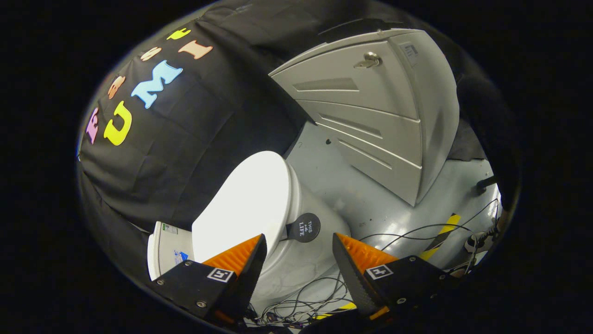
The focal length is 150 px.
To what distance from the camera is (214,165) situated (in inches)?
34.52

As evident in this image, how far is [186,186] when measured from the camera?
2.594 ft

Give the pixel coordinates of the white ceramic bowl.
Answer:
[307, 260]

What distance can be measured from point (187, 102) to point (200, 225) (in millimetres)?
820

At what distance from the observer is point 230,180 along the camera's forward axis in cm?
39.2

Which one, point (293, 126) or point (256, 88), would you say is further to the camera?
point (293, 126)

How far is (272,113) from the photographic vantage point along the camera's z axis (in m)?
1.013

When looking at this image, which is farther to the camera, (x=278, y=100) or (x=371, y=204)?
(x=278, y=100)

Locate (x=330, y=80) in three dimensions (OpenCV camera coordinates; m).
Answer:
(0.046, -0.167, 0.192)

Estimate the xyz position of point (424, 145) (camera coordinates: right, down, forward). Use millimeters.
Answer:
(184, -48, 167)

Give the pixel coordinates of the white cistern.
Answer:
(164,247)

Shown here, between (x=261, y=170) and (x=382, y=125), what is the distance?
255 mm

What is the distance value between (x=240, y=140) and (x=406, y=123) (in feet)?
3.182

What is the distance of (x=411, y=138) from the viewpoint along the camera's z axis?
6.80 inches

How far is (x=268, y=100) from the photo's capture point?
0.961m

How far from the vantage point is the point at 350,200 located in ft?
1.966

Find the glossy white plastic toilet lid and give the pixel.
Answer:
(243,204)

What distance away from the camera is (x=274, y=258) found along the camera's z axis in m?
0.199

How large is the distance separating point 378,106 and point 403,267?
0.212m

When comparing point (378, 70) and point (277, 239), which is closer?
point (378, 70)
